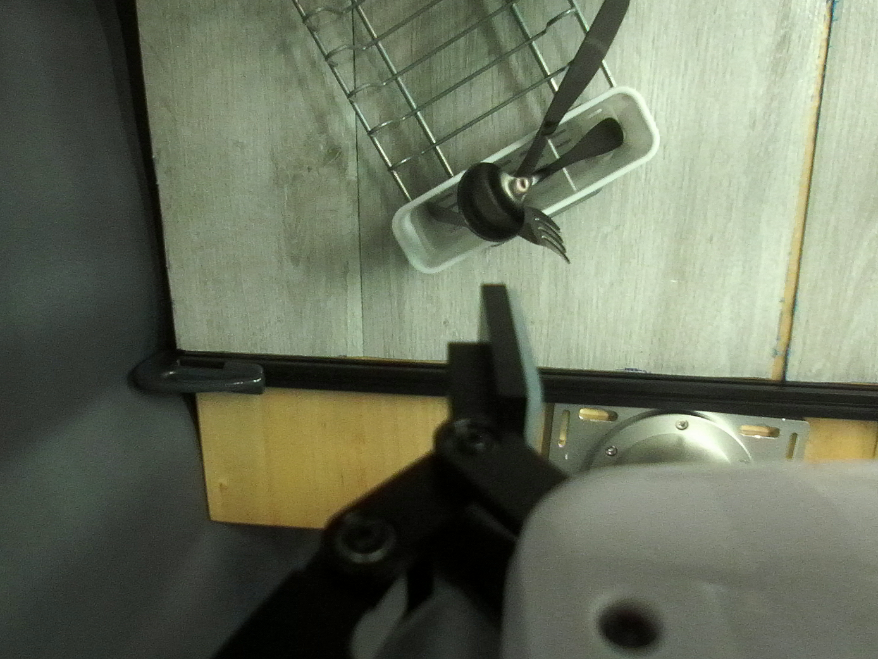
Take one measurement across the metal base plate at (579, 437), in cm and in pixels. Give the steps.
Actual span ≈ 18.8 cm
Edge pixels: (550, 437), (804, 448)
Span in the image = √((804 − 550)² + (448 − 437)²) = 254 px
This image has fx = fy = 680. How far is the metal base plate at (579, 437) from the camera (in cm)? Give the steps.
Distance from the camera = focal length × actual span / span in the image = 680 × 18.8 / 254 = 50.3 cm
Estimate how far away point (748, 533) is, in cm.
7.3
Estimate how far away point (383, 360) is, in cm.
53.8
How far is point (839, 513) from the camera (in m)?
0.07
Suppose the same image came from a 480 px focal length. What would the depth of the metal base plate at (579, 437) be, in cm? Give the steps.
Distance from the camera = focal length × actual span / span in the image = 480 × 18.8 / 254 = 35.5 cm
